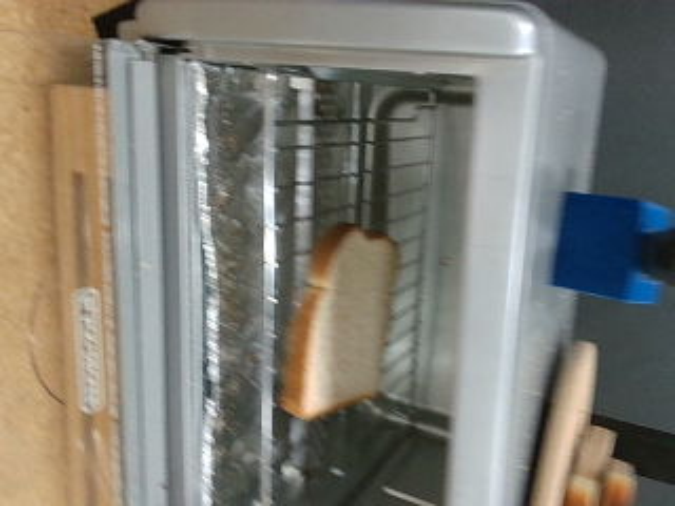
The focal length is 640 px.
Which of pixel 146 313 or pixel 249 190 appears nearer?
pixel 146 313

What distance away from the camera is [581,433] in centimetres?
38.9

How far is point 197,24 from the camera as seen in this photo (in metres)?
0.29

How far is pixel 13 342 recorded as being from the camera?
343mm

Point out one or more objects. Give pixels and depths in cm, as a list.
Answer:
- opened door (127, 232): 31.3 cm
- toast (338, 321): 34.8 cm
- oven (528, 127): 26.4 cm

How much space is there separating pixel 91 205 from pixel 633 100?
441 mm

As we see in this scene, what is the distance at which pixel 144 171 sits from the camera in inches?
12.30

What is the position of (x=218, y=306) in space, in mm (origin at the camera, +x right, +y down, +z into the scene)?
(-68, 30, 342)

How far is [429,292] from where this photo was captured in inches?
20.36

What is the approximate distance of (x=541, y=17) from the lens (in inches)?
10.27

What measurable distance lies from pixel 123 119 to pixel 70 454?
0.668 feet

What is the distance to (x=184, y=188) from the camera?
1.049 feet

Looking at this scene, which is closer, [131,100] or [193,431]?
[131,100]

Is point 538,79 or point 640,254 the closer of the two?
point 538,79

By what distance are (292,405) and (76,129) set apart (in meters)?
0.18

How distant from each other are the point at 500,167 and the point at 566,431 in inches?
6.35

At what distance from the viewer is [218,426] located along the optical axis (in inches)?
14.34

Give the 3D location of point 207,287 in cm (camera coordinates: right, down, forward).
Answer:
(-7.3, 2.0, 33.6)
